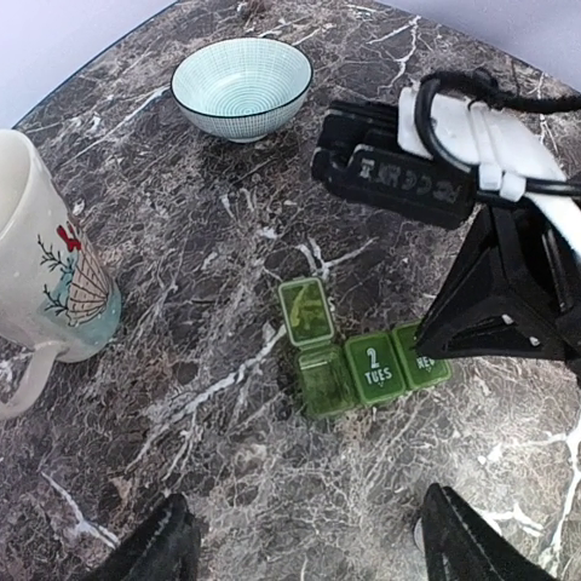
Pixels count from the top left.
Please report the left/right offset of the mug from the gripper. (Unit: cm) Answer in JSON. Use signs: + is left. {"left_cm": 12.6}
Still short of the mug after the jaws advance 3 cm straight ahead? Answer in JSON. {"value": true}
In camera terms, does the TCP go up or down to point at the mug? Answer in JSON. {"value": "up"}
